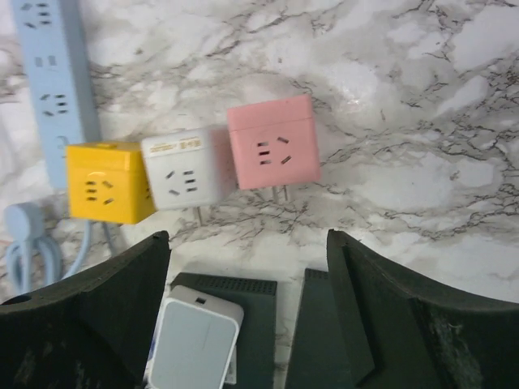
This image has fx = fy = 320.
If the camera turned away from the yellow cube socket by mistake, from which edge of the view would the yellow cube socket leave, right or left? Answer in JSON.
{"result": "left"}
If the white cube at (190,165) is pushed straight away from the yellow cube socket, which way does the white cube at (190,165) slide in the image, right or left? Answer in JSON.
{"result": "right"}
